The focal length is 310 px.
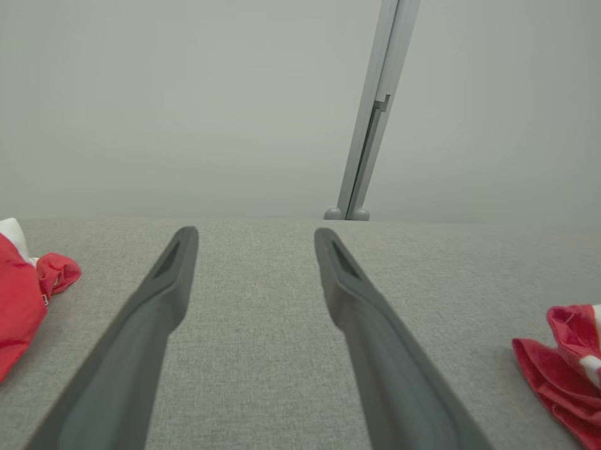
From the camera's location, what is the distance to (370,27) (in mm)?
558

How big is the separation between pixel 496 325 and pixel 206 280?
25.5 cm

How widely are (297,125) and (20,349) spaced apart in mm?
562

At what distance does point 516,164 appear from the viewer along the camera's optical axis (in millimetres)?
759

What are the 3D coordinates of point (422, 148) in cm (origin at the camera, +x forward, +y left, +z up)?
(70.3, -26.6, 17.0)

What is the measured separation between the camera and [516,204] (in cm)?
82.0

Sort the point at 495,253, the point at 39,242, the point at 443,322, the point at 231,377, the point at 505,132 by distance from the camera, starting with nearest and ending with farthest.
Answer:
the point at 231,377 → the point at 443,322 → the point at 39,242 → the point at 495,253 → the point at 505,132

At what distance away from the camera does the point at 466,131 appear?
697 millimetres

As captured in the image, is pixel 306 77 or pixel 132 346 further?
pixel 306 77

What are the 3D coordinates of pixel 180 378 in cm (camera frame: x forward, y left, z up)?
(19.4, 7.8, -10.1)

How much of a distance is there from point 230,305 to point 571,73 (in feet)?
2.75

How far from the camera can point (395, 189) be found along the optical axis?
2.455 ft

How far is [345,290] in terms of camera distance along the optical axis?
7.8 cm

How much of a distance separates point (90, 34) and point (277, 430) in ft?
2.12

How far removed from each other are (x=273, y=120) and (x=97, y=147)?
1.191 ft

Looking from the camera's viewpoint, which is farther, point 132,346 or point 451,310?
point 451,310

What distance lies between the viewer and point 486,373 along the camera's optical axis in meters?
0.23

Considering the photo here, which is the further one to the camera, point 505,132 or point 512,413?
point 505,132

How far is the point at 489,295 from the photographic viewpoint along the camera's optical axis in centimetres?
31.4

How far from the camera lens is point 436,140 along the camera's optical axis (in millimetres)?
698

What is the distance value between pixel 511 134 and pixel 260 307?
0.73 m

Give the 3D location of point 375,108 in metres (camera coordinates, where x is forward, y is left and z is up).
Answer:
(0.655, -0.156, 0.245)

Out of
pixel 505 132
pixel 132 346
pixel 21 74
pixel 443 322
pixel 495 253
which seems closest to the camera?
pixel 132 346
